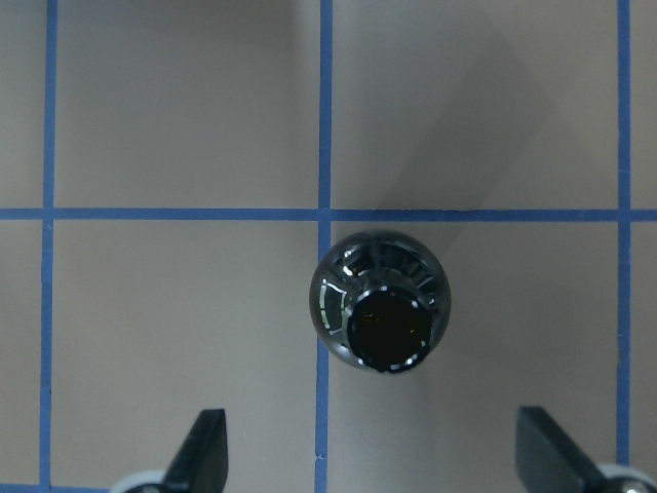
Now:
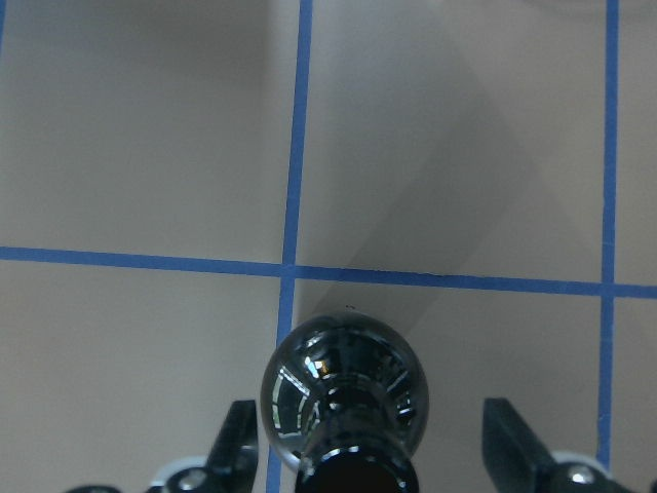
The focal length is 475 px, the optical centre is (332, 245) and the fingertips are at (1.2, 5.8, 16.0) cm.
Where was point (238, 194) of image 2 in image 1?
[275, 148]
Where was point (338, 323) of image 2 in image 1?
[370, 236]
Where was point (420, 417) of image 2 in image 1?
[442, 315]
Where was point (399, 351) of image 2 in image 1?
[426, 260]
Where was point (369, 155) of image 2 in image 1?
[393, 103]
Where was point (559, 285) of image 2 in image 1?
[577, 213]
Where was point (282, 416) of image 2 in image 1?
[330, 317]
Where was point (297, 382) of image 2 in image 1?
[337, 287]
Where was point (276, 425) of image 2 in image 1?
[326, 326]
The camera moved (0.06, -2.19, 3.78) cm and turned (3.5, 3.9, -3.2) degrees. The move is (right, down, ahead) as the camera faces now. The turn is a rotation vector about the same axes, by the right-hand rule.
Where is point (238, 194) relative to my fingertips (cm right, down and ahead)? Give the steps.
Match in image 1: (275, 148)
Lens distortion: small
Without the rotation = (275, 148) rotated by (-3.5, -3.9, 3.2) degrees = (247, 173)
Parallax in y = 173 - 194 = -21 px
Pixels from centre = 173 - 245 = -72 px
Depth = (focal length * move down - pixels from centre * move ahead) / parallax = (475 * (-2.19) - (-72) * 3.78) / (-21) = (-1040.25 - (-272.16)) / (-21) = -768.09 / (-21) = 36.6 cm
Right of the camera = (x - centre x) * depth / focal length = (238 - 332) * 36.6 / 475 = -7.2 cm
Down from the camera = (y - centre y) * depth / focal length = (194 - 245) * 36.6 / 475 = -3.9 cm
Offset = (right, down, depth) - fingertips = (-7.2, -3.9, 36.6) - (1.2, 5.8, 16.0) = (-8.4, -9.7, 20.6) cm
Between the fingers? no
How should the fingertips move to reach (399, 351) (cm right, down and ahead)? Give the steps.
Match in image 1: (426, 260)
Lens distortion: small
Without the rotation = (426, 260) rotated by (-3.5, -3.9, 3.2) degrees = (391, 293)
Parallax in y = 293 - 351 = -58 px
Pixels from centre = 293 - 245 = 48 px
Depth = (focal length * move down - pixels from centre * move ahead) / parallax = (475 * (-2.19) - 48 * 3.78) / (-58) = (-1040.25 - 181.44) / (-58) = -1221.69 / (-58) = 21.1 cm
Right of the camera = (x - centre x) * depth / focal length = (399 - 332) * 21.1 / 475 = 3.0 cm
Down from the camera = (y - centre y) * depth / focal length = (351 - 245) * 21.1 / 475 = 4.7 cm
Offset = (right, down, depth) - fingertips = (3.0, 4.7, 21.1) - (1.2, 5.8, 16.0) = (1.8, -1.1, 5.1) cm
Between the fingers? no
